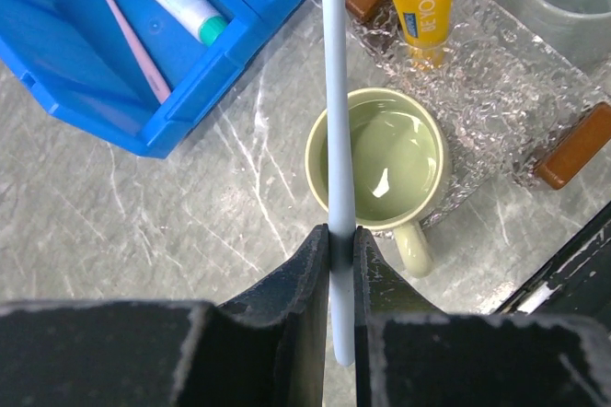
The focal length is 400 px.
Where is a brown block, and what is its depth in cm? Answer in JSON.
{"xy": [559, 167], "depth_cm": 24.3}
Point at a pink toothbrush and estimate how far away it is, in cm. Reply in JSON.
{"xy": [157, 84], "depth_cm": 37.5}
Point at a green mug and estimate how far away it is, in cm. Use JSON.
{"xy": [401, 167], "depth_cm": 33.1}
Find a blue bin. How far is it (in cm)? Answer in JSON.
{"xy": [44, 20], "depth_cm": 36.8}
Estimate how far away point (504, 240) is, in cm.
32.4
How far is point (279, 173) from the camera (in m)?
0.362
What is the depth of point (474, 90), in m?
0.282
